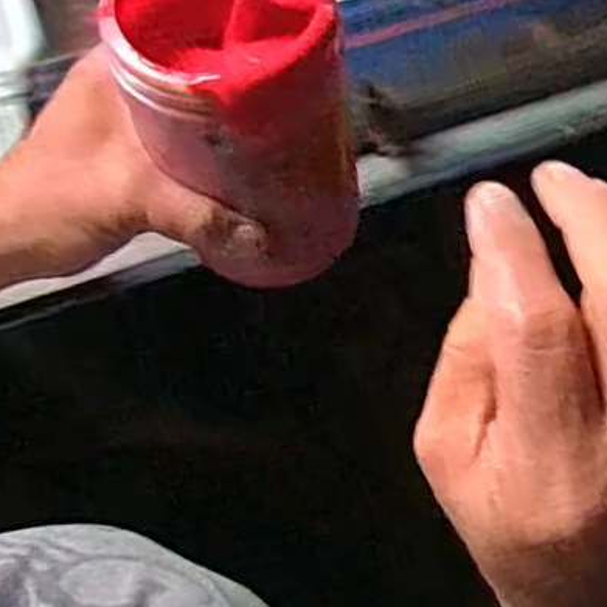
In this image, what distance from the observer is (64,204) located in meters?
0.414

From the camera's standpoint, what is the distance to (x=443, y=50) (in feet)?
2.418

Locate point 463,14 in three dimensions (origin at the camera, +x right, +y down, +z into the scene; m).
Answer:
(0.132, -0.238, 0.747)

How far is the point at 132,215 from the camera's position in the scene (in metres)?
0.412

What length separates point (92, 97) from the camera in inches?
17.06

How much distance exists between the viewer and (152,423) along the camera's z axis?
32.82 inches

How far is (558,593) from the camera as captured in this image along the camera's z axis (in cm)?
29.0

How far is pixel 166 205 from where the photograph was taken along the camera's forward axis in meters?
0.410

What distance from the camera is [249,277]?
1.560ft

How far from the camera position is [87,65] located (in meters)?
0.436
